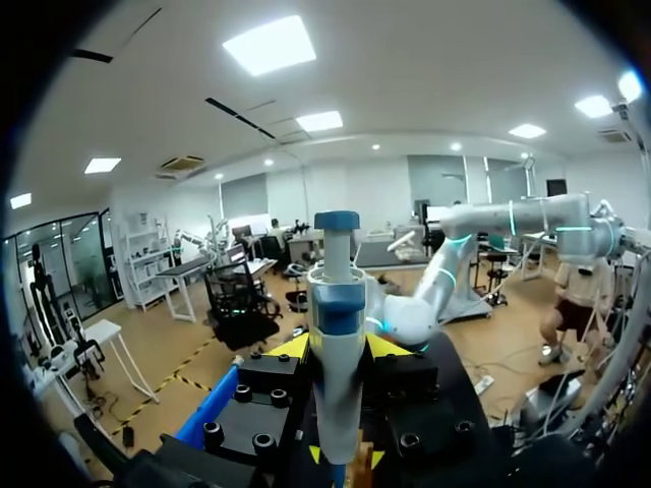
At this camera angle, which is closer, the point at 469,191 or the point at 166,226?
the point at 166,226

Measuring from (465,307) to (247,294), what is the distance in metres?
2.296

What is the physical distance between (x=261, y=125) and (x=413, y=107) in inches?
84.02

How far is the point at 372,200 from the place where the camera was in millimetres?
5140

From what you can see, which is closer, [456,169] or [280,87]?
[280,87]

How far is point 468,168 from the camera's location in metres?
4.660

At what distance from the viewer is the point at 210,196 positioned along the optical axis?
5540mm

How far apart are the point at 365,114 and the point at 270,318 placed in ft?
9.494

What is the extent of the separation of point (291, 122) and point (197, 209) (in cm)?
394.8

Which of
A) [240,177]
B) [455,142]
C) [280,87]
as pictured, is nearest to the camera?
[280,87]

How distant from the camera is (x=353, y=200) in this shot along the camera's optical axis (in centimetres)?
519.7

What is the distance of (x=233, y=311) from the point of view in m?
1.710

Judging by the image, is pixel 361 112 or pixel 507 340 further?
pixel 361 112

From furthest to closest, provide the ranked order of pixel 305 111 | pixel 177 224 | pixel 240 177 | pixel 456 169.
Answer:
pixel 240 177, pixel 456 169, pixel 177 224, pixel 305 111

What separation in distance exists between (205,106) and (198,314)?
2.875 metres

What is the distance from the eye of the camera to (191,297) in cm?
345.7

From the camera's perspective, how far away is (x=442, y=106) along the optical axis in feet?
7.142

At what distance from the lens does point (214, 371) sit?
156.8 centimetres

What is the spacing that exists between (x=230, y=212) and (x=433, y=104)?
18.846ft

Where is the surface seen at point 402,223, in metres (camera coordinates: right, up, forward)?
(1.675, 0.765, 5.164)

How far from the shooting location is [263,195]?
554.3 cm

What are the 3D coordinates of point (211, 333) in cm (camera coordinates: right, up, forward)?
(-154.8, -100.2, 224.7)

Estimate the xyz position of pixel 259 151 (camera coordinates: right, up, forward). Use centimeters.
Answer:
(-142.5, 193.8, 360.3)
